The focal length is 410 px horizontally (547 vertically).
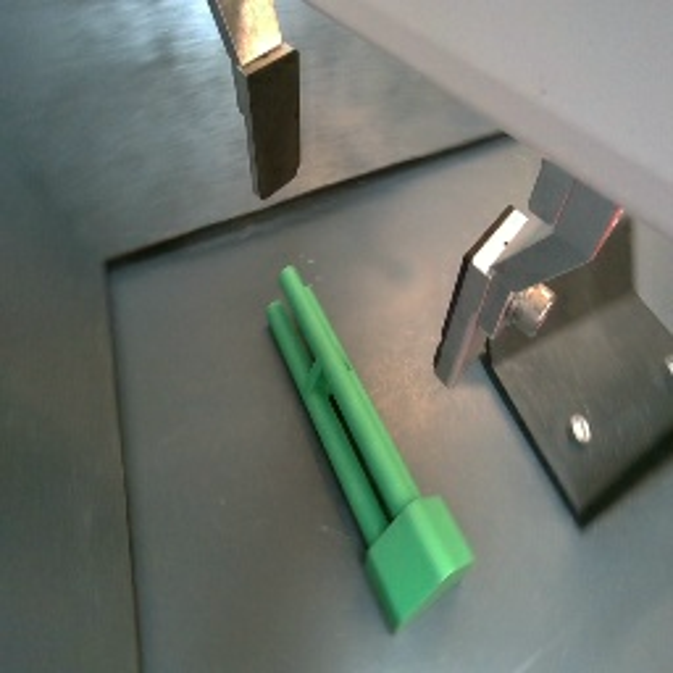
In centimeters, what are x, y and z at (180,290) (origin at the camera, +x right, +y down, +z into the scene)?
(-9.8, -2.4, 27.0)

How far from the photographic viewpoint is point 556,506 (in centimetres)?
21.1

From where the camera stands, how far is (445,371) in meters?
0.132

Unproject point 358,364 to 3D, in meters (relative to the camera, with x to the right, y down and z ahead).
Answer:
(0.018, 0.011, 0.248)

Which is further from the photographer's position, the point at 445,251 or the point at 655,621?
the point at 445,251

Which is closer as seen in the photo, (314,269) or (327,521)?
(327,521)

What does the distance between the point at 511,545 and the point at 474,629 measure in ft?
0.122

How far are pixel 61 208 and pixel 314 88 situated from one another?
180 millimetres

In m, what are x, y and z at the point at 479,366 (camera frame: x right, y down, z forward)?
(0.092, 0.013, 0.250)

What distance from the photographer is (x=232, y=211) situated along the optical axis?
28.8cm

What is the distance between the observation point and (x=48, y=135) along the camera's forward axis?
0.252 m

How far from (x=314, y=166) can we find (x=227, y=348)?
12.4cm

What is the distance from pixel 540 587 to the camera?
193mm

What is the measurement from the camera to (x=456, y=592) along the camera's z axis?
0.191 metres

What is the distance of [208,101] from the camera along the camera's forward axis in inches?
10.97

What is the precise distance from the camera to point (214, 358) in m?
0.246

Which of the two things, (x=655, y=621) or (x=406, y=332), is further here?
(x=406, y=332)

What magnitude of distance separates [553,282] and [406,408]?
0.108 metres

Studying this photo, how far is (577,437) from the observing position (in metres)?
0.216

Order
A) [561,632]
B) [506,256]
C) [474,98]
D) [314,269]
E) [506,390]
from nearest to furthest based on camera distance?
[474,98]
[506,256]
[561,632]
[506,390]
[314,269]

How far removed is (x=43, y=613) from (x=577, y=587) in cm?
22.7

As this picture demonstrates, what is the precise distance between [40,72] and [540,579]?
35.0 centimetres

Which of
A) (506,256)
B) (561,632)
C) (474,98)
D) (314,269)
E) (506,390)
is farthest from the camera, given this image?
(314,269)
